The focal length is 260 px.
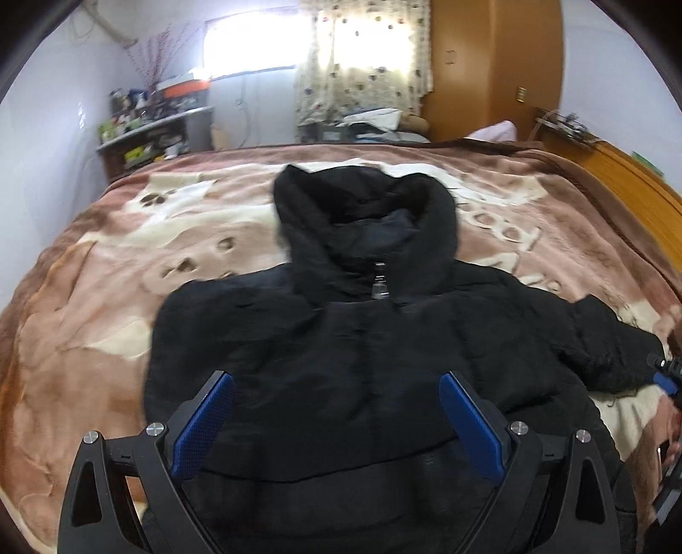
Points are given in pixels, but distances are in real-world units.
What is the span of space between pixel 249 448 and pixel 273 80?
6.410ft

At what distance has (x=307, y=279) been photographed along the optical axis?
11.52 inches

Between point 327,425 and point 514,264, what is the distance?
1.408 ft

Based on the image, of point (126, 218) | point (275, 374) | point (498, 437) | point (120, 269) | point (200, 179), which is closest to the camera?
point (498, 437)

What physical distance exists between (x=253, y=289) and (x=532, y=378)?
268mm

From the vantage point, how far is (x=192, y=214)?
0.472 m

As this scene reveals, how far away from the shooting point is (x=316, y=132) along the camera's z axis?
56.17 inches

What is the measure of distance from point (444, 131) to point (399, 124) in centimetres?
28.5

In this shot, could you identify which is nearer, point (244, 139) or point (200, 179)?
point (200, 179)

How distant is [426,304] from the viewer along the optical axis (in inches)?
9.46

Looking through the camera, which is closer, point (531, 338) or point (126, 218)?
point (531, 338)

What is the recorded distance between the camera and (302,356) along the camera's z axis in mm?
189

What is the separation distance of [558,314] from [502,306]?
0.132 meters

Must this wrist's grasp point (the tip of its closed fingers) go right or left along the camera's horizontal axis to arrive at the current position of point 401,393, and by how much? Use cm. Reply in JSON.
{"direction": "right", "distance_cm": 4.7}

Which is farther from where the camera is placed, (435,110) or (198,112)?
(435,110)

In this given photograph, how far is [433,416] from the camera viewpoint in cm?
17.5

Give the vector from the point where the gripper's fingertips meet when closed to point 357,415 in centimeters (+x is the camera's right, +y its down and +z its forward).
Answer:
(1.4, 4.8, 4.2)

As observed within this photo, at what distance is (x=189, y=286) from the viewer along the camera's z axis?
0.225m

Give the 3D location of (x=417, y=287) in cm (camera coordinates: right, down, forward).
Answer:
(9.2, -1.3, 29.6)

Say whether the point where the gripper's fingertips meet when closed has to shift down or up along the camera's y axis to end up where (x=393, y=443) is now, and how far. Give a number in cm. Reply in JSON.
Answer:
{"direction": "down", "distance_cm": 7.1}

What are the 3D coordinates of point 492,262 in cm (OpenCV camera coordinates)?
(27.2, -6.4, 40.3)

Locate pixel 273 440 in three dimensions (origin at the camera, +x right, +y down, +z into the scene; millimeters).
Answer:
(-46, 100, 162)

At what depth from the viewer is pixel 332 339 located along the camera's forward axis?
0.203 m

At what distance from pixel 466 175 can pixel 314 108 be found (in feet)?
3.791

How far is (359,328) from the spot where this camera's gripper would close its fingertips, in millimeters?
89

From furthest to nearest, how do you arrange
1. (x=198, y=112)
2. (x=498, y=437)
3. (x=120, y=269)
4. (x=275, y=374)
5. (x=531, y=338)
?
(x=198, y=112)
(x=120, y=269)
(x=531, y=338)
(x=275, y=374)
(x=498, y=437)

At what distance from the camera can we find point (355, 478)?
159mm
